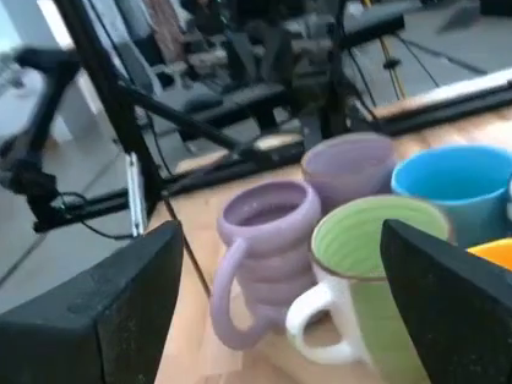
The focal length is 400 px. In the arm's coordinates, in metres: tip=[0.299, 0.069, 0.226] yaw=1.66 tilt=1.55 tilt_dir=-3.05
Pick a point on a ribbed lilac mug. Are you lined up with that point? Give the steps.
Ribbed lilac mug: at (259, 248)
Where the gripper would land, going straight down: below the picture
Error right in the picture ~ -0.037 m
Error up in the picture ~ 0.162 m
Picture right, in the arm's axes = (cos(yaw), sin(yaw)) = (cos(1.66), sin(1.66)) = (-0.089, 0.996)
Picture up, in the arm's axes = (-sin(yaw), cos(yaw)) = (-0.996, -0.089)
Move = error right * picture right + error up * picture up = -0.037 * (-0.089, 0.996) + 0.162 * (-0.996, -0.089) = (-0.158, -0.051) m
Goal = tip + move = (0.299, 0.069) + (-0.158, -0.051) = (0.141, 0.018) m
Length of the move = sqrt((-0.158)**2 + (-0.051)**2) = 0.166 m
Lined up (within 0.02 m)? 0.166 >= 0.02, so no
